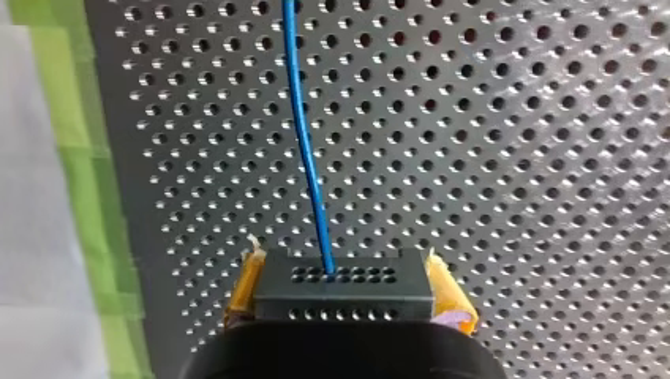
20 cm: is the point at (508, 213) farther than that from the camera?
yes
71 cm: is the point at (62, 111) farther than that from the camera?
no
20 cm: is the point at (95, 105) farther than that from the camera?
yes
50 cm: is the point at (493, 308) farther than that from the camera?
no
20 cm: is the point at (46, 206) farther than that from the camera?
yes
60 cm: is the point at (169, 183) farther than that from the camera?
no
